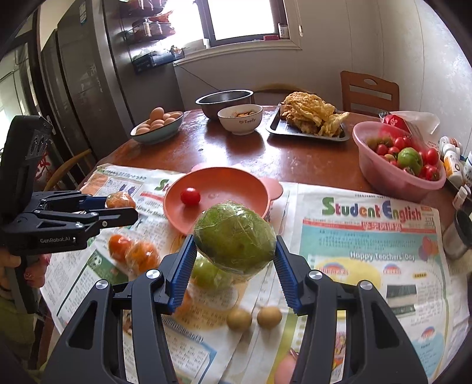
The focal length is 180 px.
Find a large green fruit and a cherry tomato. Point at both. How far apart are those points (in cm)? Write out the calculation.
Large green fruit: pixel (230, 234), depth ≈ 10.1 cm
Cherry tomato: pixel (191, 196), depth ≈ 25.8 cm
Difference across the image ≈ 6.3 cm
Depth difference = 25.8 - 10.1 = 15.7 cm
Total distance = √(difference across the image² + depth difference²) = √(6.3² + 15.7²) = 16.9 cm
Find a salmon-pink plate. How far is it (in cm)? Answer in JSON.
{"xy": [218, 184], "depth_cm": 29.4}
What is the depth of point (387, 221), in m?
0.185
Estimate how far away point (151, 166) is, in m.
0.398
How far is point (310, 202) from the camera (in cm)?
24.3
